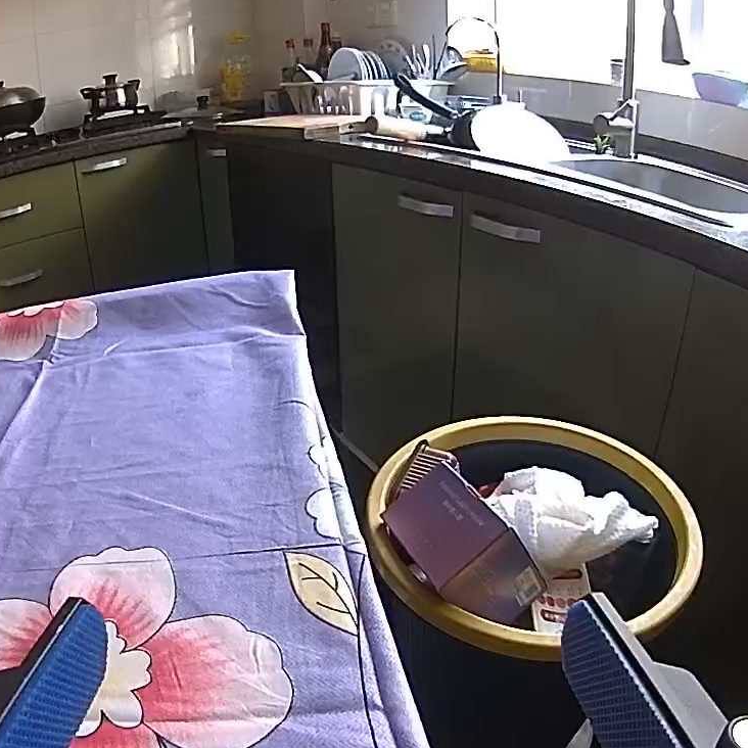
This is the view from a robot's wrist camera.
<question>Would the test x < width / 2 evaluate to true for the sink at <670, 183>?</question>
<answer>No.</answer>
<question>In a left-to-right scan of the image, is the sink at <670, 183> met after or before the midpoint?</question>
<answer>After.</answer>
